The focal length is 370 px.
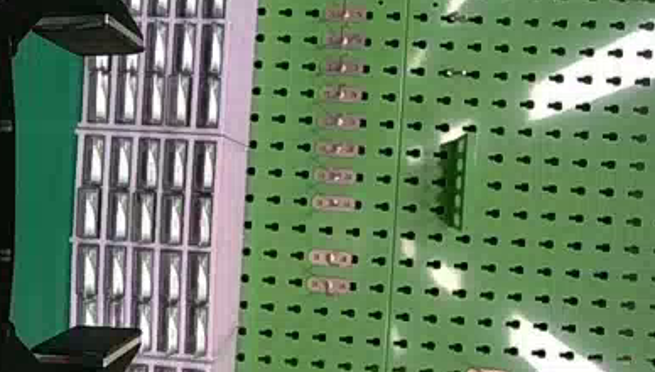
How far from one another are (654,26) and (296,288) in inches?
31.28

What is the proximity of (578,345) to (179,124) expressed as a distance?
77.2cm

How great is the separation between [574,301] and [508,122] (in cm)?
34.5

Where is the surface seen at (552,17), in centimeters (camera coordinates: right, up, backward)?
(40.5, 30.2, -66.0)

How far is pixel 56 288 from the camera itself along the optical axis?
0.507 meters

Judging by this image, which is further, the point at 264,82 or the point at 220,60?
the point at 264,82

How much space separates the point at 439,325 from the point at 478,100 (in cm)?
41.3

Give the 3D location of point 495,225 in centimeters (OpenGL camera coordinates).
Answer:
(30.2, -7.2, -65.8)

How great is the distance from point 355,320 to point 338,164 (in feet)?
0.938

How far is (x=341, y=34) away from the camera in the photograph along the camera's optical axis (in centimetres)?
67.3

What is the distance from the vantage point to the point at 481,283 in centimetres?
65.7

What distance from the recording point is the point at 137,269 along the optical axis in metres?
0.528

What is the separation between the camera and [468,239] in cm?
66.0

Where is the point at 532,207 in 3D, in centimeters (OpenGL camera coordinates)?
(36.8, -3.8, -65.6)

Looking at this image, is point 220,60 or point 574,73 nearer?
point 220,60

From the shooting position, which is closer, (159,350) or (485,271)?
(159,350)

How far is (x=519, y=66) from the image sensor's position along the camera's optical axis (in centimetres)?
66.1

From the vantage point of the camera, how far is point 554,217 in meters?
0.660

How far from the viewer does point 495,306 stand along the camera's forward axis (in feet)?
2.152

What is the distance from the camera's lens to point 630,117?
0.653m

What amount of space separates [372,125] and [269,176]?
210 mm
